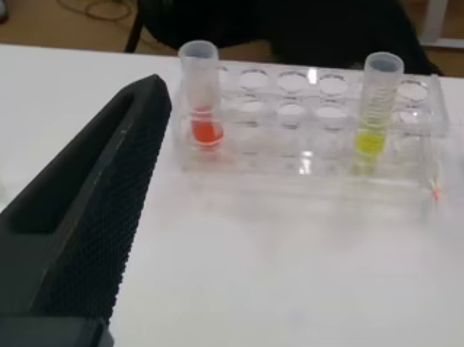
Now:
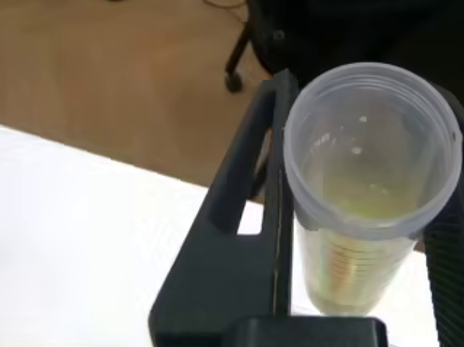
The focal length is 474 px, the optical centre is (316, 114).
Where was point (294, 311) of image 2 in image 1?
[204, 103]
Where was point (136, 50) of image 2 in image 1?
hidden
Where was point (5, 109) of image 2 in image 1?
out of view
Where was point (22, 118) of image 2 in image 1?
out of view
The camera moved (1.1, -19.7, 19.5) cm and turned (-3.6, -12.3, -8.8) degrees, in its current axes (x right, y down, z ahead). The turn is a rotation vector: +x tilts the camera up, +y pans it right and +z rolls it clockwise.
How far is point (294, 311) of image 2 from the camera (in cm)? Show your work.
Same point in image 1: (204, 103)
Lens distortion: small
Corrected for the turn = (204, 103) rotated by (3.6, 12.3, 8.8) degrees = (312, 65)
Parallax in y = 65 − 311 = -246 px
Pixels from centre = 65 − 114 = -49 px
Depth = (focal length × move down − pixels from centre × move ahead) ÷ parallax = (474 × (-19.7) − (-49) × 19.5) ÷ (-246) = (-9337.8 − (-955.5)) ÷ (-246) = -8382.3 ÷ (-246) = 34.1 cm
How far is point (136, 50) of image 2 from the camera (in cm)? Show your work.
Same point in image 1: hidden, so can't triangulate
Depth by eye ≈ 169.8 cm
